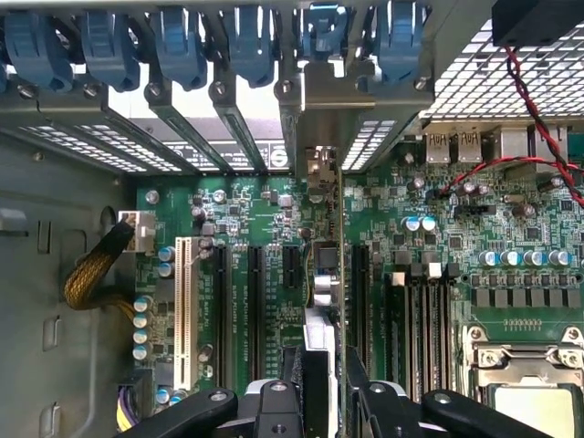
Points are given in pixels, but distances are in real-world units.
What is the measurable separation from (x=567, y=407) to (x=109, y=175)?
0.291 metres

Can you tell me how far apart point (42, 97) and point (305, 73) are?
0.082m

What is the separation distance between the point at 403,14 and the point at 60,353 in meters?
0.191

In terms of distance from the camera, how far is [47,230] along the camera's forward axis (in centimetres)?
15.6

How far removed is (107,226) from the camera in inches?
8.02

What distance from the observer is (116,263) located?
0.205 m

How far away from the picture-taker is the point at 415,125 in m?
0.189

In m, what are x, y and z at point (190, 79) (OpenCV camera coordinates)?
(-0.029, -0.041, 0.103)

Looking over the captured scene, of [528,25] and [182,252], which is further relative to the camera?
[182,252]

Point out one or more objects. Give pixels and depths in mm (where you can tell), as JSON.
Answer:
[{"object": "gpu", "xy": [320, 284]}, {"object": "motherboard", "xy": [255, 210], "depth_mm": 220}]

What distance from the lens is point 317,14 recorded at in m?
0.097

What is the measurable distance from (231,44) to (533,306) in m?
0.212

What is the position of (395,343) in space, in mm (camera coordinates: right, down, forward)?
(61, 70, 209)

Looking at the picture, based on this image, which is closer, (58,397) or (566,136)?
(58,397)

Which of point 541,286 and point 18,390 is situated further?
point 541,286

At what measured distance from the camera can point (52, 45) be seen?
0.100 m

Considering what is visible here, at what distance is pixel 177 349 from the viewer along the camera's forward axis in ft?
0.666

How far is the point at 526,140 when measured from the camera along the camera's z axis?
0.188 m
